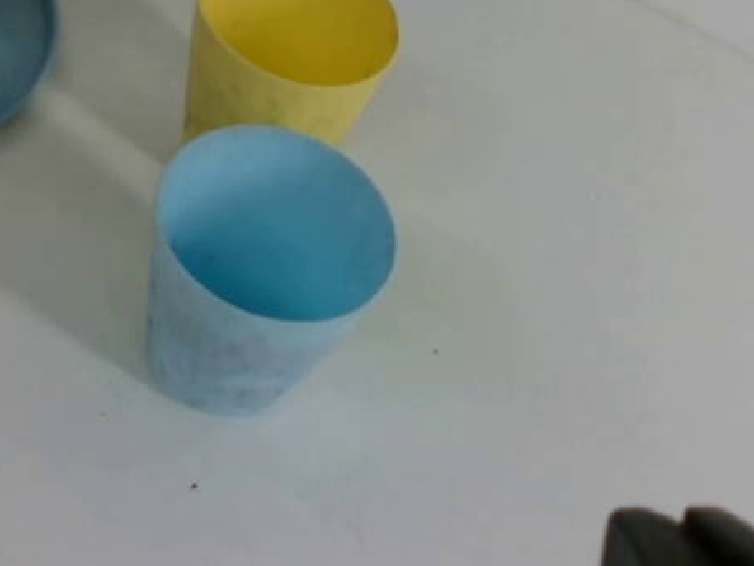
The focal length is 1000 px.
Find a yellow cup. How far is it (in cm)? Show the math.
Location: (292, 28)
Edges: (191, 39), (397, 41)
Apparent size = √((397 − 191)² + (41 − 39)²) = 206 px
True size ≈ 7.5 cm
Distance from the camera = focal length × true size / apparent size = 1000 × 7.5 / 206 = 36.4 cm
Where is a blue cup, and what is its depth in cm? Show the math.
Location: (274, 233)
Edges: (262, 409), (282, 130)
Apparent size = √((282 − 262)² + (409 − 130)²) = 280 px
True size ≈ 9.7 cm
Distance from the camera = focal length × true size / apparent size = 1000 × 9.7 / 280 = 34.6 cm
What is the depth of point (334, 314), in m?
0.338
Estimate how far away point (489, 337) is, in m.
0.410
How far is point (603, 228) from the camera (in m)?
0.459
